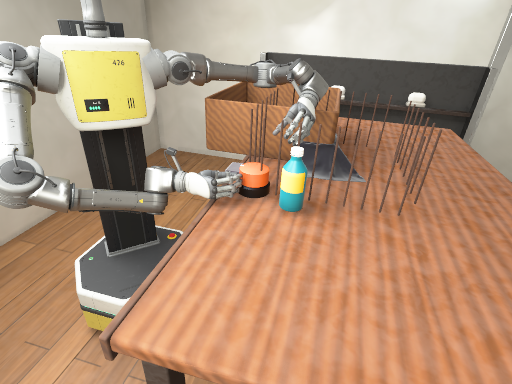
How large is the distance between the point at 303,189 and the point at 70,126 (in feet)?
6.870

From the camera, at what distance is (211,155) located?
3.309m

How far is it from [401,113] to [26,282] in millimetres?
2536

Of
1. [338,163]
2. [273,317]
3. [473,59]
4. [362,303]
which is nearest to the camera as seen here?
[273,317]

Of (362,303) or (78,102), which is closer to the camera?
(362,303)

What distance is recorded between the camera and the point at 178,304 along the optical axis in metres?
0.542

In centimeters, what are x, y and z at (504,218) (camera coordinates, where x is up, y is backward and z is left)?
(-7.8, -86.5, -73.1)

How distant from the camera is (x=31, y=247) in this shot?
72.27 inches

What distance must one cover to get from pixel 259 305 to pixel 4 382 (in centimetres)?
127.2

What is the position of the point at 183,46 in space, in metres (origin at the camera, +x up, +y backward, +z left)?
(1.405, -2.844, 0.700)

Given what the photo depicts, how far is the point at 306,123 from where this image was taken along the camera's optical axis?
33.29 inches

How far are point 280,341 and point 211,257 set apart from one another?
243mm

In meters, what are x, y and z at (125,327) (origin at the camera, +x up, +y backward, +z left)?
(-0.228, -0.496, 0.220)

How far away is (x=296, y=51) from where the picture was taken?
2.612 meters

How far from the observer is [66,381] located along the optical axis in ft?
3.815

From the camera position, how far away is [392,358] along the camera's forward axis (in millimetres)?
470

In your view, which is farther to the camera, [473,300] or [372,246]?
[372,246]

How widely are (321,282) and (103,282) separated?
3.503ft

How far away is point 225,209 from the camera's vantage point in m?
0.837

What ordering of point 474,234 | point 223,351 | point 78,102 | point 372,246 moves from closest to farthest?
point 223,351
point 372,246
point 474,234
point 78,102

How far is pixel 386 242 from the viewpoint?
2.417 ft

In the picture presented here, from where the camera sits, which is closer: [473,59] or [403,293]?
[403,293]

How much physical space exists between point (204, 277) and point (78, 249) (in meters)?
1.602
